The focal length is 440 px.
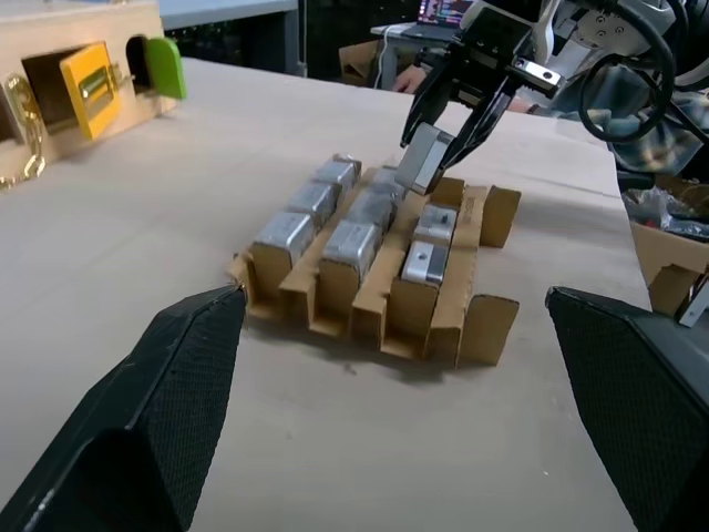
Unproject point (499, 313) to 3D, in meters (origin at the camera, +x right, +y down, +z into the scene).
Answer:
(0.079, 0.023, 0.234)

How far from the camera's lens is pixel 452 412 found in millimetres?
235

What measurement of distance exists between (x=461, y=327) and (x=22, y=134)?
1.553ft

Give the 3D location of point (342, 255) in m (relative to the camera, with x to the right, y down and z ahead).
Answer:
(-0.006, -0.009, 0.264)

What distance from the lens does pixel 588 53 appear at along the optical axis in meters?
0.314

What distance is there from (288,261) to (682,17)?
12.05 inches

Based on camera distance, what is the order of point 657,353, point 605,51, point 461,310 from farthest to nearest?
point 605,51 > point 461,310 > point 657,353

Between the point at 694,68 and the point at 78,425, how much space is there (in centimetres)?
40.7

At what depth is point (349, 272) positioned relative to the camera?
0.264m

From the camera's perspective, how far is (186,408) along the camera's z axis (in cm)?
6.9

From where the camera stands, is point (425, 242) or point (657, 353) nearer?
point (657, 353)

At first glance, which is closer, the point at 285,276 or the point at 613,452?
the point at 613,452

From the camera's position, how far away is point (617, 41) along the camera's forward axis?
0.300 m

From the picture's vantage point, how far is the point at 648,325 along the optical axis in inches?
2.81

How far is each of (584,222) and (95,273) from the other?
0.422 metres

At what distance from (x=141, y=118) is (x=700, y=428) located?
2.160 feet

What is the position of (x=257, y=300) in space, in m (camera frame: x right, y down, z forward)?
(-0.065, 0.021, 0.296)

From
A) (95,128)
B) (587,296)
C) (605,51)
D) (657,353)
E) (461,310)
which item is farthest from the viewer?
(95,128)

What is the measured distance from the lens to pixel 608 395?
7.8 cm

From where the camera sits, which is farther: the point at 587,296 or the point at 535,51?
the point at 535,51

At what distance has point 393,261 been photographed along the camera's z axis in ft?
0.932

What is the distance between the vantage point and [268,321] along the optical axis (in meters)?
0.287

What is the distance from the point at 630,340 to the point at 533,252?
31.3cm
